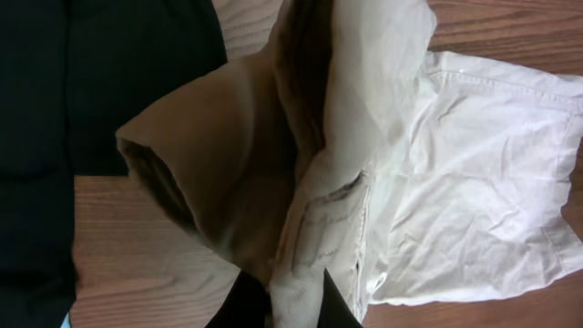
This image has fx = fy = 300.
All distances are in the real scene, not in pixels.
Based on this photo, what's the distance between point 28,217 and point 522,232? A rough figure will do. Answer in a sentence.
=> The Euclidean distance from point 28,217 to point 522,232 measures 54 centimeters.
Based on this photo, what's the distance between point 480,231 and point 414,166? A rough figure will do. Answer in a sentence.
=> The Euclidean distance from point 480,231 to point 414,166 measures 13 centimeters.
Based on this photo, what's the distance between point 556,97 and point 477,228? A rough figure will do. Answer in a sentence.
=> The Euclidean distance from point 556,97 to point 477,228 measures 17 centimeters.
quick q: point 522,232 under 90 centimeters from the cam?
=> yes
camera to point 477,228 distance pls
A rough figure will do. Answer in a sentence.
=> Point 477,228 has a depth from the camera of 36 centimeters.
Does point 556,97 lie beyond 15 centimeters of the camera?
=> yes
